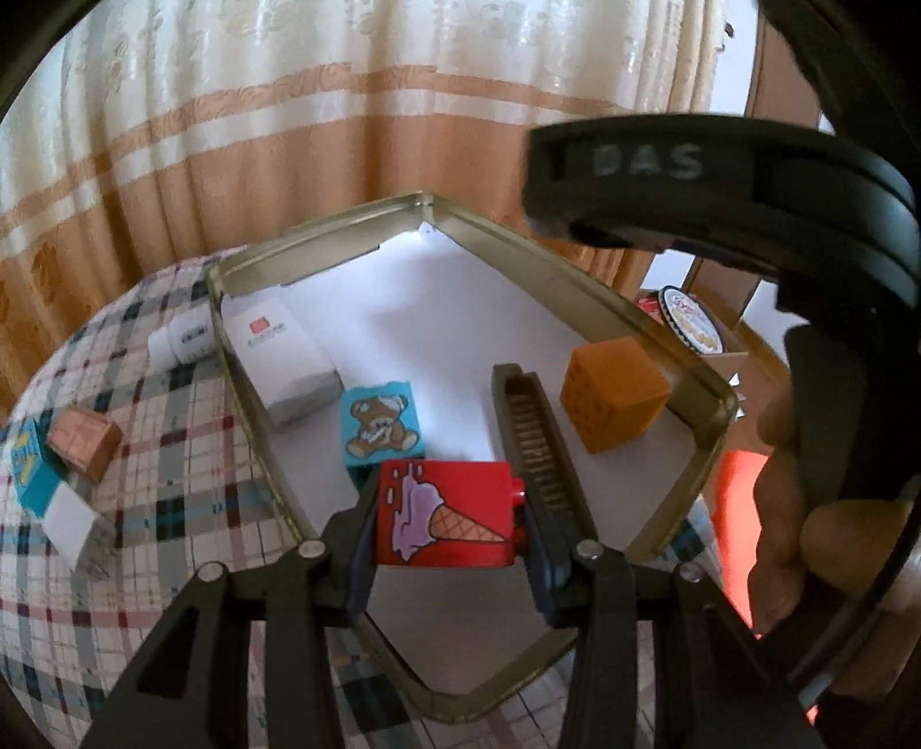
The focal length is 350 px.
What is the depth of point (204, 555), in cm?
12.6
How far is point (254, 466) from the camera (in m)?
0.16
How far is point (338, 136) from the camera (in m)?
0.27
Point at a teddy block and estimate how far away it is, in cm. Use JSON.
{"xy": [383, 424], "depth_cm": 13.9}
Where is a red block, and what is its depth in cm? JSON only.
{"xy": [444, 513], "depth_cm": 9.4}
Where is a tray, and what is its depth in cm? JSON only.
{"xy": [248, 381], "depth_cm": 16.0}
